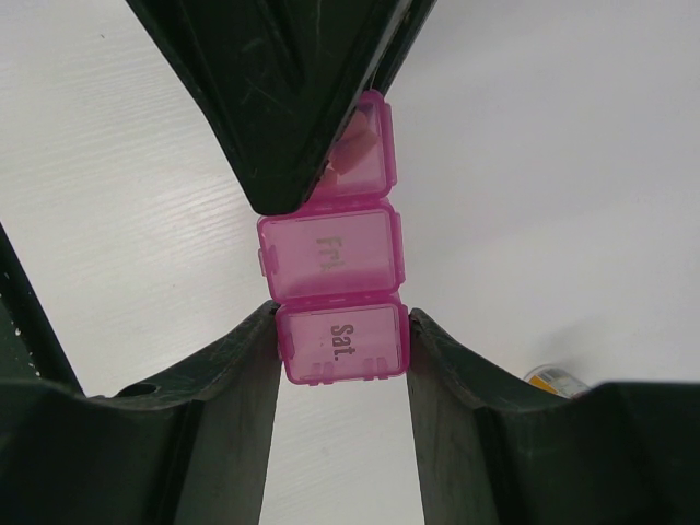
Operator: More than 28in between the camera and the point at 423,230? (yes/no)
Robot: No.
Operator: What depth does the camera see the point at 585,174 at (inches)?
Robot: Around 13.1in.
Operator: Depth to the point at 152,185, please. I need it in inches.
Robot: Around 11.0in.
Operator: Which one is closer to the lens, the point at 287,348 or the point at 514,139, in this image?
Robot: The point at 287,348.
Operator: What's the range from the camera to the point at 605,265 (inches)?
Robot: Around 13.8in.
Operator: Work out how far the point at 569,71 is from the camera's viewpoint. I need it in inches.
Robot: Around 12.4in.
